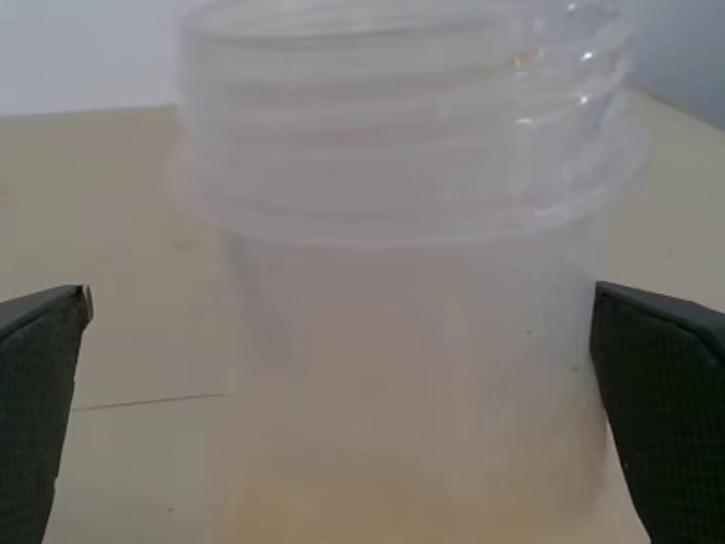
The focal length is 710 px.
The z-distance from the camera to the point at (4,431) is 6.7 centimetres.
In this image, the depth of the point at (659,373) is roughly 8.3 centimetres.
Taking depth into account, the point at (715,417) and the point at (67,337) are 7.5 centimetres apart.
The distance from the camera to the point at (67,337) is 8.9 centimetres.
Relative to the camera, the point at (715,417) sits at a depth of 7.3 centimetres.
